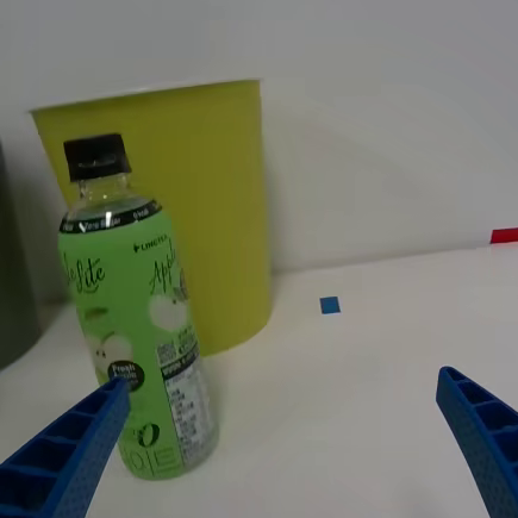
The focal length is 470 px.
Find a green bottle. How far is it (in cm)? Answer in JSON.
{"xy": [124, 274], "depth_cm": 24.3}
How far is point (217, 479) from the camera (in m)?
0.286
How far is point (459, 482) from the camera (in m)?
0.261
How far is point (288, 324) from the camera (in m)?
0.461
